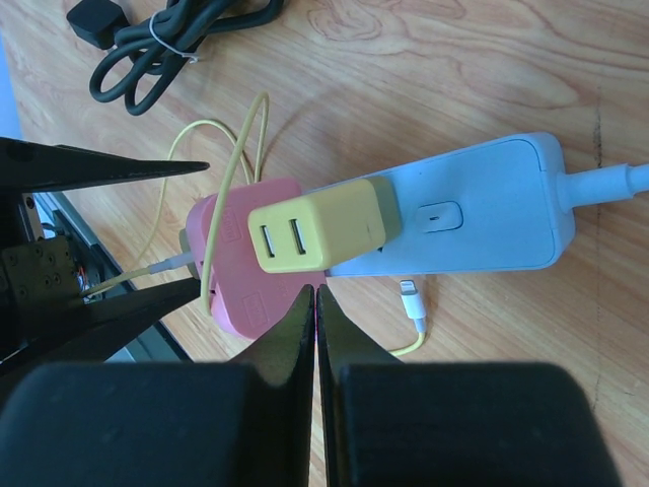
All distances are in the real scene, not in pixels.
Q1. What is the Euclidean distance between pixel (504,56) and pixel (84,336)?
A1. Approx. 19.0 cm.

Q2. How much farther away does pixel (68,74) sit than pixel (418,23)?
A2. Approx. 30.2 cm.

Q3. What's the distance from my viewpoint to pixel (504,56)?
A3. Approx. 13.8 cm.

Q4. need distance pixel (82,126) to pixel (68,74)
A4. Approx. 6.0 cm.

Q5. Relative to the camera, is pixel (84,336) nearer than pixel (78,444)? Yes or no?
A5. No.

Q6. Could you figure out which of pixel (82,126) and pixel (574,137) is farther away?
A6. Pixel (82,126).

Q7. How long would a straight line from pixel (574,137) to pixel (418,23) be?
A7. Approx. 7.5 cm.

